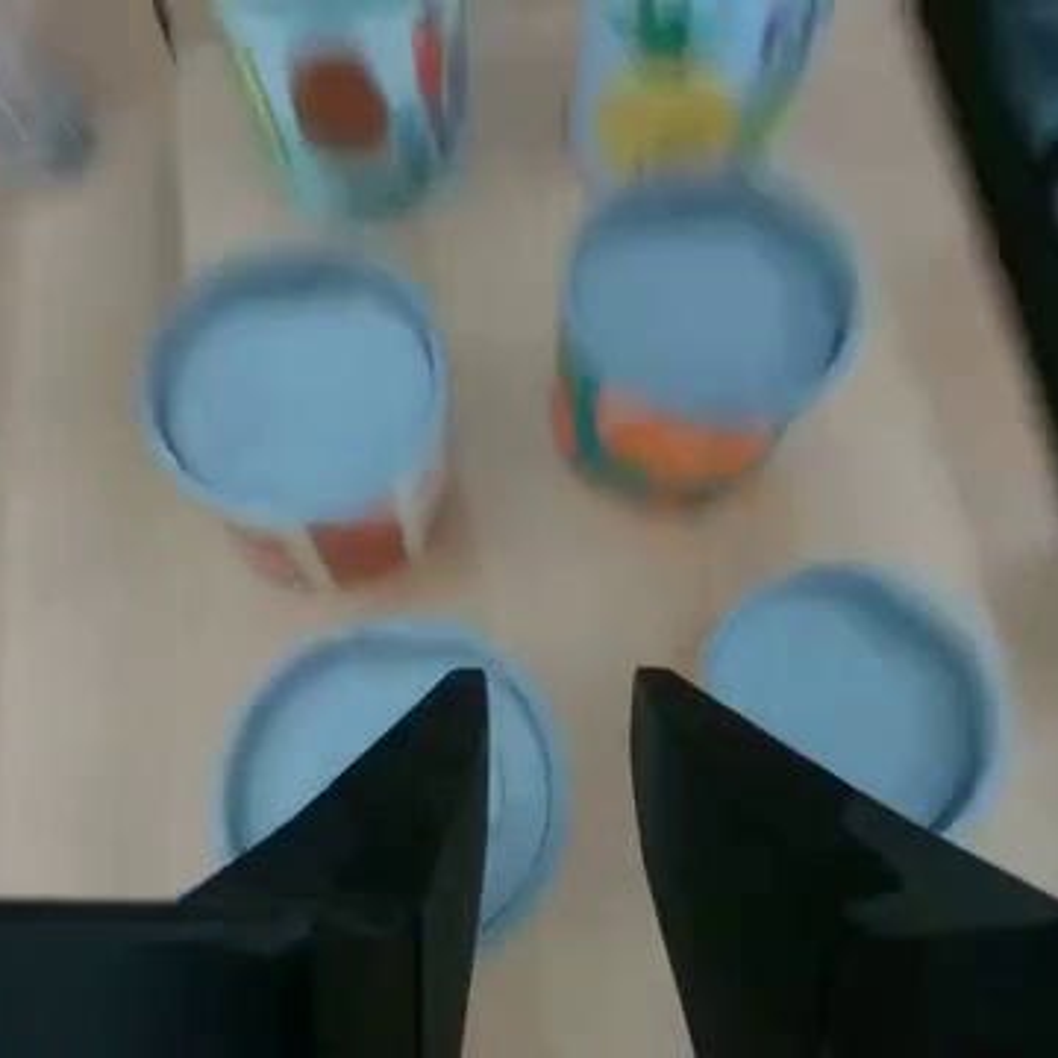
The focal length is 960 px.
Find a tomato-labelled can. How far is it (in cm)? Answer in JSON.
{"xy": [351, 63], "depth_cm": 21.7}
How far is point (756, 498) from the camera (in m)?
0.240
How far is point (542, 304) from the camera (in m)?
0.259
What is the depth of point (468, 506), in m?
0.241
